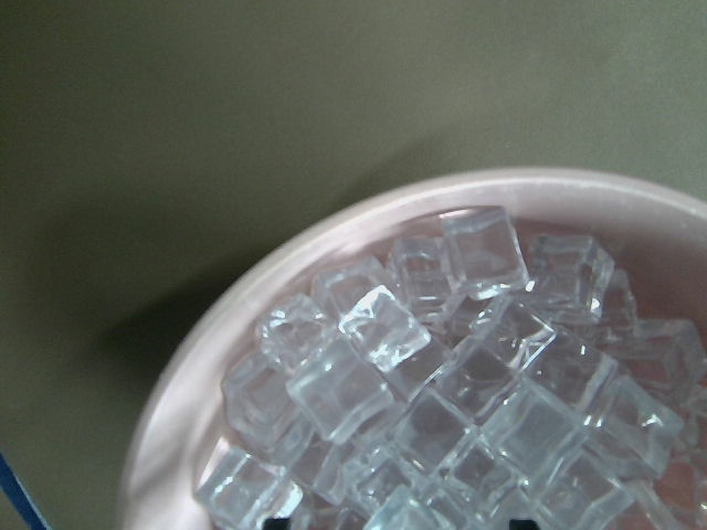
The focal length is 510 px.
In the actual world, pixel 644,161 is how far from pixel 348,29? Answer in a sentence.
The Euclidean distance from pixel 644,161 to pixel 348,29 measures 0.132 m.
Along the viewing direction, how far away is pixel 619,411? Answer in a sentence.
Judging by eye, pixel 619,411 is 0.164 m from the camera.
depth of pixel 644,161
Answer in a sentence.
Measured from the camera, pixel 644,161 is 0.209 m away.
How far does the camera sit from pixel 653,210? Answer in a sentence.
In this image, the depth of pixel 653,210 is roughly 0.123 m.
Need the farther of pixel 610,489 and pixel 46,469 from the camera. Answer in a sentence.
As for pixel 610,489 and pixel 46,469, the farther away is pixel 46,469.
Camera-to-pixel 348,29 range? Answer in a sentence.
The estimated depth of pixel 348,29 from the camera is 0.203 m.
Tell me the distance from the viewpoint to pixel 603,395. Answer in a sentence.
In camera coordinates, pixel 603,395 has a depth of 0.164 m.
